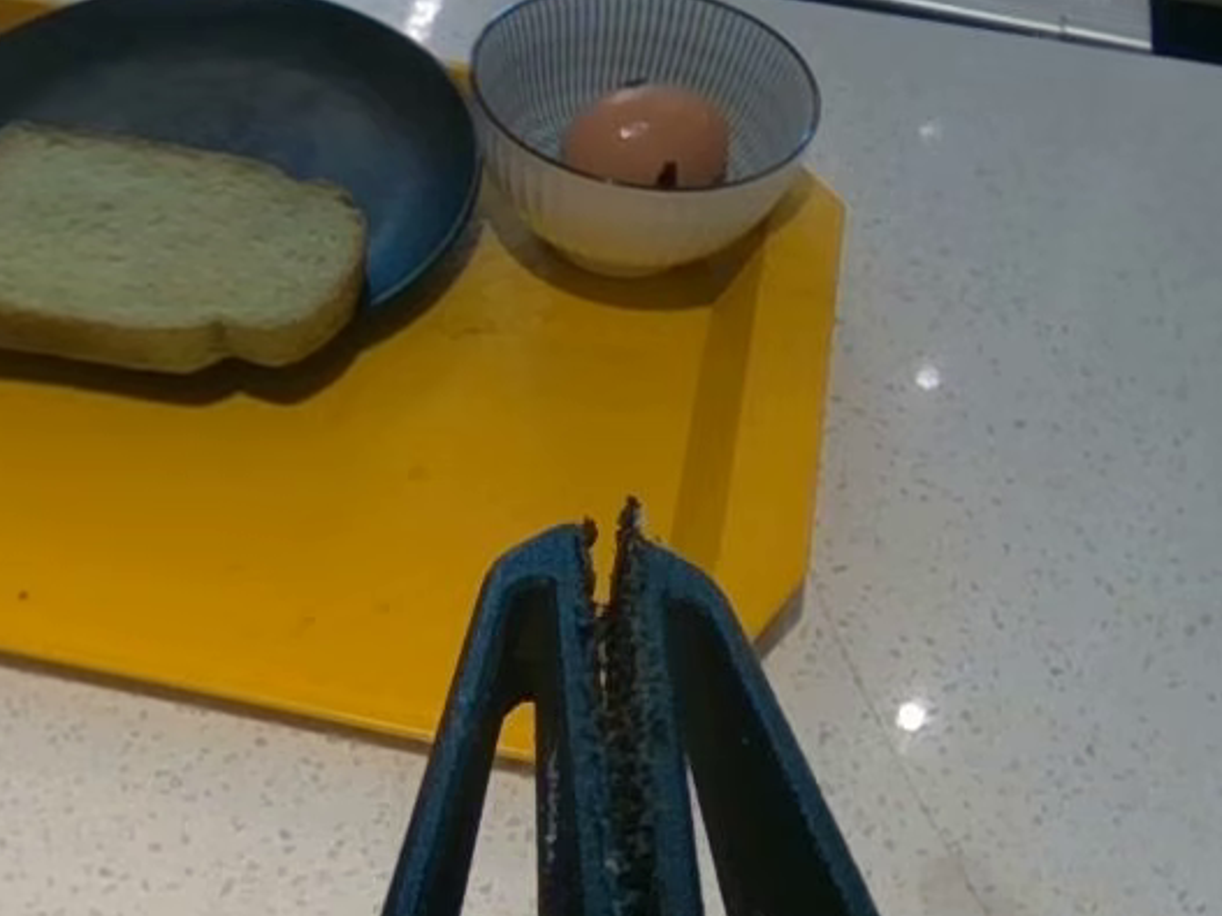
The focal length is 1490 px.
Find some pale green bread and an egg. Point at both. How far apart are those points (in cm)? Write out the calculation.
Pale green bread: at (151, 256), depth ≈ 46.9 cm
Egg: at (645, 135), depth ≈ 49.9 cm
Gap in the image plane ≈ 16.8 cm
Depth gap = 49.9 − 46.9 = 3.0 cm
Straight-line distance = √(gap in the image plane² + depth gap²) = √(16.8² + 3.0²) = 17.1 cm
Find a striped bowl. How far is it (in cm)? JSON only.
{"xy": [604, 35], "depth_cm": 51.7}
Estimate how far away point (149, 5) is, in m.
0.568
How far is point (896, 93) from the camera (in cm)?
59.1
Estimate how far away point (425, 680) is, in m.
0.415
